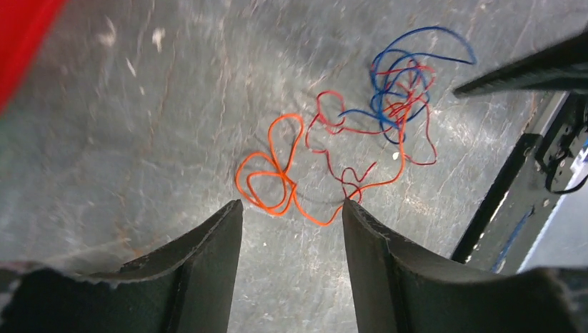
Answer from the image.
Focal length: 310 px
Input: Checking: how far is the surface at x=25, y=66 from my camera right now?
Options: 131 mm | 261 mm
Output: 131 mm
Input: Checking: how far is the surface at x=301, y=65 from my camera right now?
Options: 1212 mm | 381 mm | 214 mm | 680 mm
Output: 214 mm
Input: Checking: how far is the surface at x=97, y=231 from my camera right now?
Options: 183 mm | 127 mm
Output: 183 mm
